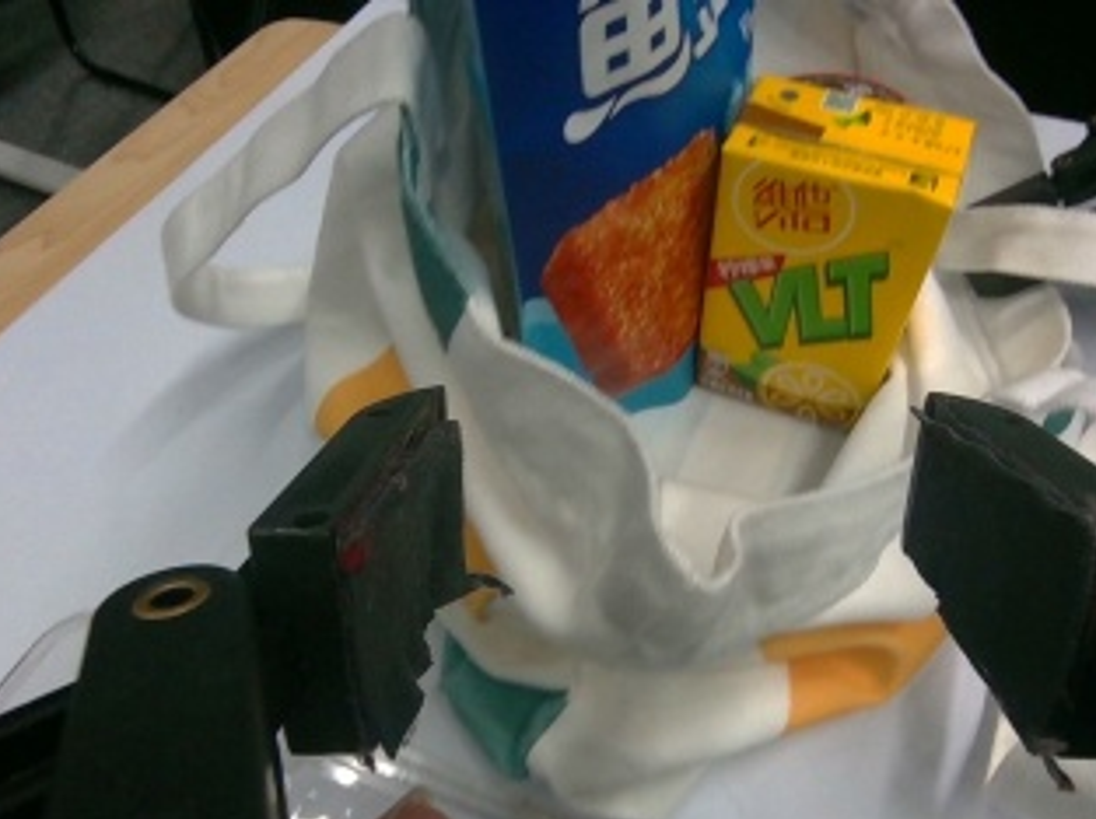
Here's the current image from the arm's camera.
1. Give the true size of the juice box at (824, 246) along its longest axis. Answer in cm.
approx. 10.8cm
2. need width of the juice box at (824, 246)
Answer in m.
approx. 0.061m
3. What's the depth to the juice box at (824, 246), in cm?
approx. 21.9cm
